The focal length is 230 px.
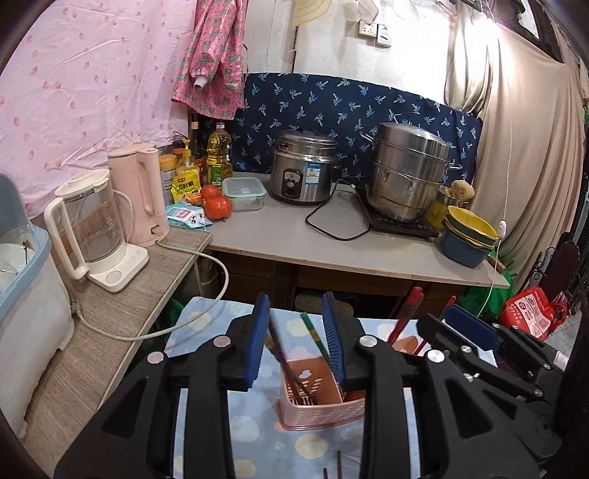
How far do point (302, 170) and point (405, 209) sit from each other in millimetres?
379

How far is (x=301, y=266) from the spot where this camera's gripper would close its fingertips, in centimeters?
58.6

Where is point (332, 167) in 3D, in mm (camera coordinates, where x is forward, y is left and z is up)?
(792, -137, 261)

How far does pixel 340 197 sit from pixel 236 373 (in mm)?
961

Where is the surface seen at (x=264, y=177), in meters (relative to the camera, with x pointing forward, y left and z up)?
(1.066, 0.147, 0.299)

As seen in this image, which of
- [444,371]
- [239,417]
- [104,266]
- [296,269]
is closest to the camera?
[444,371]

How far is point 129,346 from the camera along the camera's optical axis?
10.44 inches

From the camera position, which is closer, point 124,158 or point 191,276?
point 124,158

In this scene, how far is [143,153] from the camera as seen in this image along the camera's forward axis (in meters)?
0.366

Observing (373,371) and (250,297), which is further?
(250,297)

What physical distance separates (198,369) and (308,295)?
3.309 ft

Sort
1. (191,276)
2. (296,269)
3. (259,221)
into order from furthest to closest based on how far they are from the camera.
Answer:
(296,269) → (259,221) → (191,276)

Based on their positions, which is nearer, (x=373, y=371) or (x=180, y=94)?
(x=373, y=371)

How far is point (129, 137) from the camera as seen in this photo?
1.870 ft

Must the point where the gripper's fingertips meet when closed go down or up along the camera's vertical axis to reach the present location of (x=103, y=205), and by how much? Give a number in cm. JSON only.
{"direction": "up", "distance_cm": 10.1}

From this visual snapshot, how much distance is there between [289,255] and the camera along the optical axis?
578mm

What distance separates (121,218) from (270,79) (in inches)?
32.76

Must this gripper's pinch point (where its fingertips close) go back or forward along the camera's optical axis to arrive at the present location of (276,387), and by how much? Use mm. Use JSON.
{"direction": "forward", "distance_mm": 186}

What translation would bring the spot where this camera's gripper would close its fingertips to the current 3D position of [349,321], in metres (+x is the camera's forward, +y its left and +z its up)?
(-0.035, -0.025, -0.002)

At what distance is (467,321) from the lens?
130 millimetres

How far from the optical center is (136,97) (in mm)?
532

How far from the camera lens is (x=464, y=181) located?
29.11 inches

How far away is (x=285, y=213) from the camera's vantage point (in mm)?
775

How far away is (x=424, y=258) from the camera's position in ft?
2.091

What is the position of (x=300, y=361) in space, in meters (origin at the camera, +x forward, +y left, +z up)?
(0.231, -0.007, -0.139)

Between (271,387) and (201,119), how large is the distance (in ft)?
3.590

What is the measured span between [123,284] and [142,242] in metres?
0.145
